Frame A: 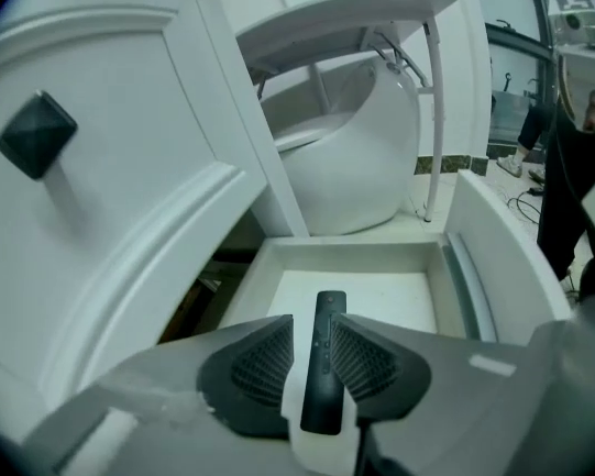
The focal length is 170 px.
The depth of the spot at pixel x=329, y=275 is 9 inches.
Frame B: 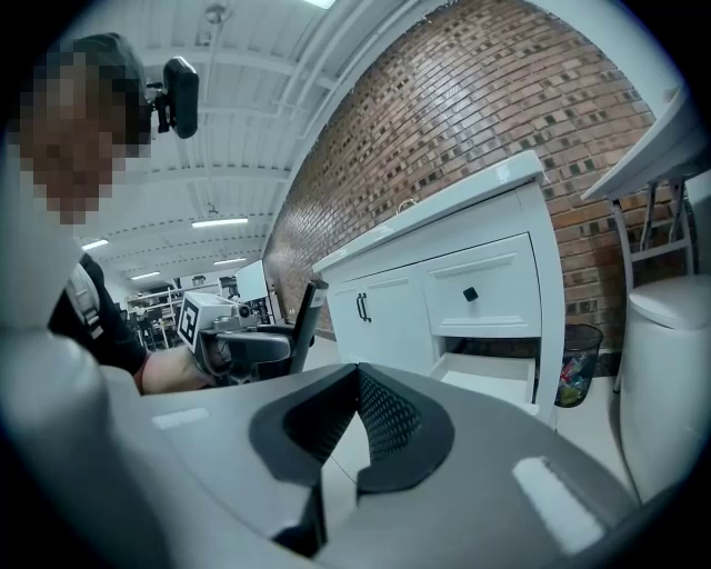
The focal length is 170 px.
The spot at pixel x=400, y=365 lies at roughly 23 inches from the camera.
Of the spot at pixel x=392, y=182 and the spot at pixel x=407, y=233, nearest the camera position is the spot at pixel x=407, y=233.
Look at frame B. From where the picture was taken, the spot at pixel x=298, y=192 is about 94 inches away.
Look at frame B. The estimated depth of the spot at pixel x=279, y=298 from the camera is 162 inches.
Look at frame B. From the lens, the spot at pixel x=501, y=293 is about 12 inches away.
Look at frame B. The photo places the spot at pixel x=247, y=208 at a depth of 128 inches.
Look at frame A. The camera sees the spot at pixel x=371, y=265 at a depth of 8 inches.
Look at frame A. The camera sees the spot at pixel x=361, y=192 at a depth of 19 inches.
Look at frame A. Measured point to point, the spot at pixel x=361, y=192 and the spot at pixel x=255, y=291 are 17 inches apart.
